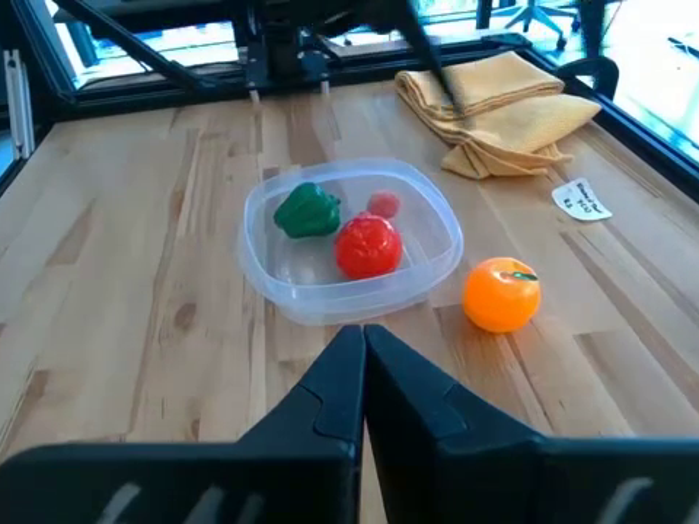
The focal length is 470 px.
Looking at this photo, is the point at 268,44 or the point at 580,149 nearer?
the point at 580,149

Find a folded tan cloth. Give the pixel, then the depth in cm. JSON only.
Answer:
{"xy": [498, 90], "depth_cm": 63.6}

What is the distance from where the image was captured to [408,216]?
0.46m

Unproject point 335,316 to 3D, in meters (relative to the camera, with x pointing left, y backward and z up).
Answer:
(0.012, -0.371, -0.043)

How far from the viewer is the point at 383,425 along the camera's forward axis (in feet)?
0.27

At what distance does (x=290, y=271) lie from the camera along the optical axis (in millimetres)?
412

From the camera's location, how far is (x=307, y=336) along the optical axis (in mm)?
356

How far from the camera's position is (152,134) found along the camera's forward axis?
633 millimetres

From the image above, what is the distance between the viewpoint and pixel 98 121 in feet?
2.21

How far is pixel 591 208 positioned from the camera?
46.4cm

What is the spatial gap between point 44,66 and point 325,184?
19.63 inches

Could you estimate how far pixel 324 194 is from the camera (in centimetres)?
42.1

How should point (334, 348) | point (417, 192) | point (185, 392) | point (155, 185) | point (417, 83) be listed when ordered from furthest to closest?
1. point (417, 83)
2. point (155, 185)
3. point (417, 192)
4. point (185, 392)
5. point (334, 348)

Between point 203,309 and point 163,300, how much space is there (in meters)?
0.04

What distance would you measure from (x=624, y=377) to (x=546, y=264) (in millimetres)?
115

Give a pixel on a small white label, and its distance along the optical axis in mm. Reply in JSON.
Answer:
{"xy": [578, 200], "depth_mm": 474}

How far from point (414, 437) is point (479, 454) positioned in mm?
20

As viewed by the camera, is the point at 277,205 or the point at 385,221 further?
the point at 277,205

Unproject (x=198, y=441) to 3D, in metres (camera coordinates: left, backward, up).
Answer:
(0.097, -0.293, -0.115)
